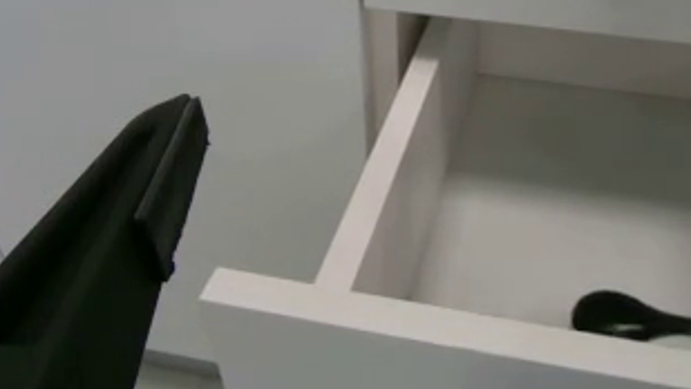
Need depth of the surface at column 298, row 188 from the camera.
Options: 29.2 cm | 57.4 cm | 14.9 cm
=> 57.4 cm
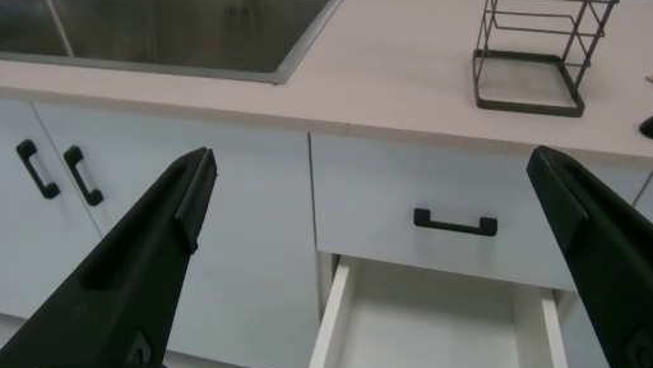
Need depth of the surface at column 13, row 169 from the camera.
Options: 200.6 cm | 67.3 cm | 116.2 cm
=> 67.3 cm
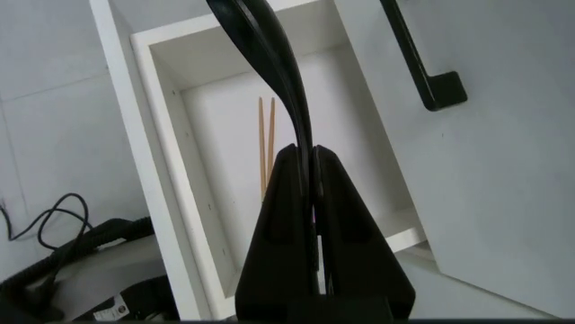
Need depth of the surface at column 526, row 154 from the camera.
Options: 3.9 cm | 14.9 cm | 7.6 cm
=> 14.9 cm
